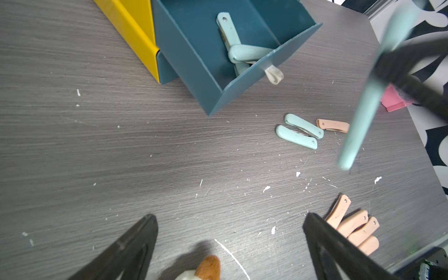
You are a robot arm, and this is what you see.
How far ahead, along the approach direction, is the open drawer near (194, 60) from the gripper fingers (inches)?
3.7 in along the approach axis.
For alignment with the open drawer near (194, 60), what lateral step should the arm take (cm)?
It's 3.0 cm left.
